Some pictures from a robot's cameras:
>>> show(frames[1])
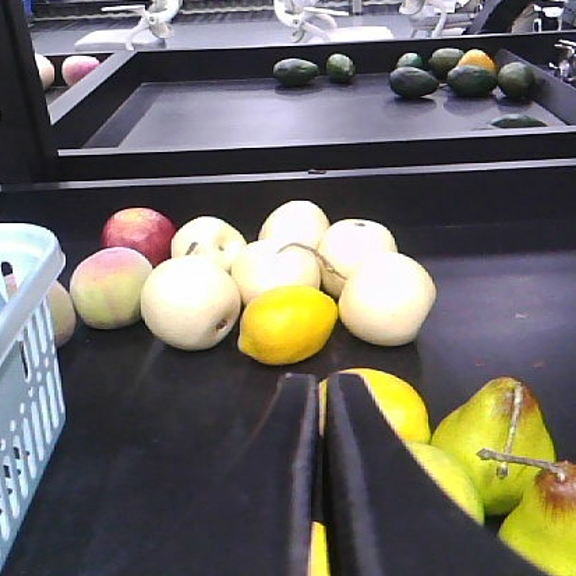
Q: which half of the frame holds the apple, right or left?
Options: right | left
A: left
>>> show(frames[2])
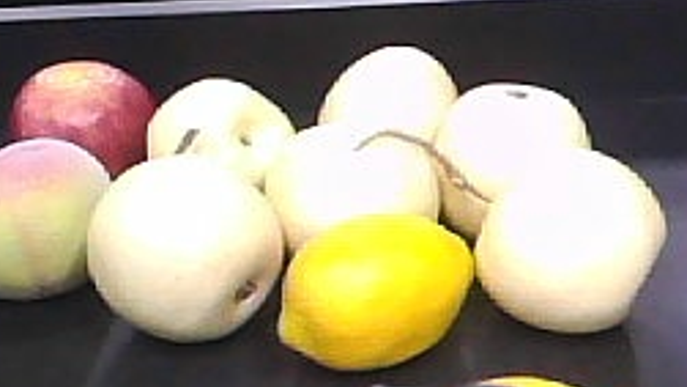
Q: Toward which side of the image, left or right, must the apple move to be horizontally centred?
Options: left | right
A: right
